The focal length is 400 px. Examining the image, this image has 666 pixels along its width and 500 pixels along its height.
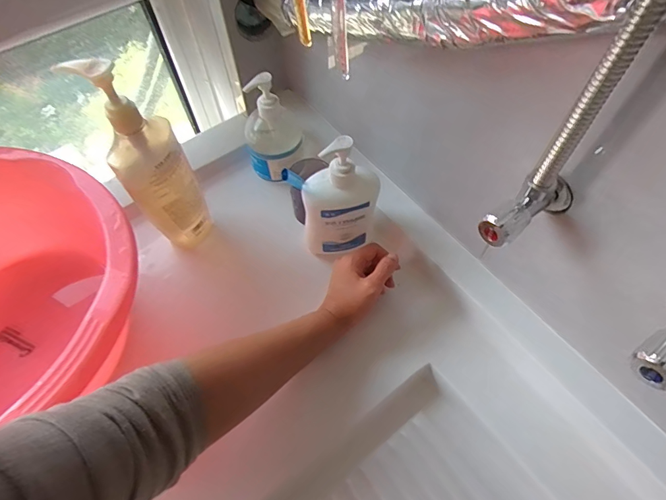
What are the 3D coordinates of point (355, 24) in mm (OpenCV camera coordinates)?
(23, -231, 414)

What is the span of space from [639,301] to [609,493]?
0.752ft

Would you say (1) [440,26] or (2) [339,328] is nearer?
(1) [440,26]

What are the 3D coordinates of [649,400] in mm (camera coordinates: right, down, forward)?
(340, 161, 433)

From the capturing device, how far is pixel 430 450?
0.473 metres

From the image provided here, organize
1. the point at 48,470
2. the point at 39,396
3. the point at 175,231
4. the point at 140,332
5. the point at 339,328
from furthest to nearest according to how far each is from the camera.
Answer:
1. the point at 140,332
2. the point at 175,231
3. the point at 339,328
4. the point at 39,396
5. the point at 48,470

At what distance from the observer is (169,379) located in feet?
1.104

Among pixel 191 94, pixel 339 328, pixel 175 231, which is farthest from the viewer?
pixel 191 94

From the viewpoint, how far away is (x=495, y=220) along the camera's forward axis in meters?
0.352

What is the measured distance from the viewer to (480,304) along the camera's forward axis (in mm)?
502

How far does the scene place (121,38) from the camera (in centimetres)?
70.5

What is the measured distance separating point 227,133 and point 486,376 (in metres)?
0.565

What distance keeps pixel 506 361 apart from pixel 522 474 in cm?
12.3

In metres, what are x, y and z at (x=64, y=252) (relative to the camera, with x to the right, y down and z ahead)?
(-0.370, 0.003, 0.555)

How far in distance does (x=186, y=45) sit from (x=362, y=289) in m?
0.557

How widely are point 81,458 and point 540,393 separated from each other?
0.459 metres

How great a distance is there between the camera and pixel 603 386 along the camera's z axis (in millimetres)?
452

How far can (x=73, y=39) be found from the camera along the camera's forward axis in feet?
2.024

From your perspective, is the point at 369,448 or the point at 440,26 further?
the point at 369,448

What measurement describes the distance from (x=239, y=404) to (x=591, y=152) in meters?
0.378

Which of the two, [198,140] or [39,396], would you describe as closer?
[39,396]

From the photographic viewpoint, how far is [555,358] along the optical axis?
0.473 metres

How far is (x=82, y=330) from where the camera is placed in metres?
0.349
